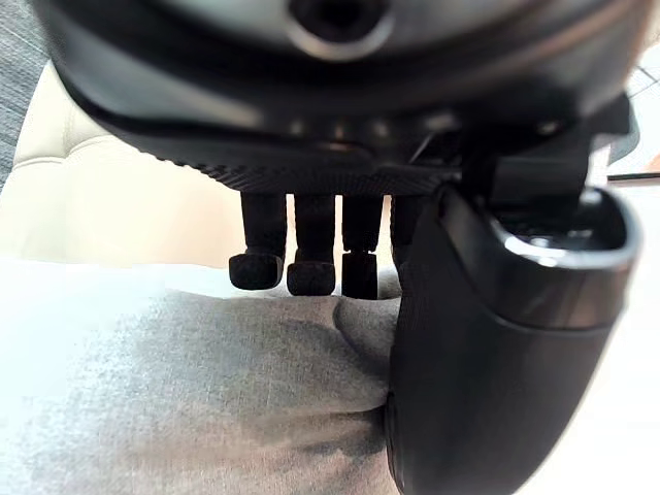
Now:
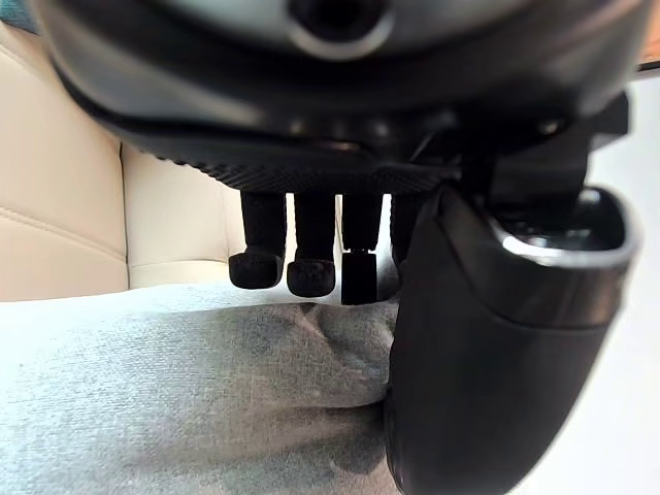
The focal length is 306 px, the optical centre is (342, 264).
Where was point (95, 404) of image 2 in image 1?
moved
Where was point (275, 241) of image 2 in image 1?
on the gripper
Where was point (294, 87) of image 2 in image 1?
on the gripper
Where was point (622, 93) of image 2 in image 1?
on the gripper
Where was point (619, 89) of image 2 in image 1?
on the gripper
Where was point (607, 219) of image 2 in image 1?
on the gripper
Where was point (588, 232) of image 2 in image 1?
on the gripper
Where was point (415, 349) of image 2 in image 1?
on the gripper
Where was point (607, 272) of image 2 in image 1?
on the gripper
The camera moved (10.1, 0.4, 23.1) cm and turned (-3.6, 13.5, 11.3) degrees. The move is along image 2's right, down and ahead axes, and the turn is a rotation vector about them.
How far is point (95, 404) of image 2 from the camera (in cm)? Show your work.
In image 1: it moved, so can't triangulate
Estimated depth ≈ 8.2 cm
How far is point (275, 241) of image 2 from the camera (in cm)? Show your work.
In image 1: it moves with the camera, so can't triangulate
Estimated depth ≈ 12.5 cm
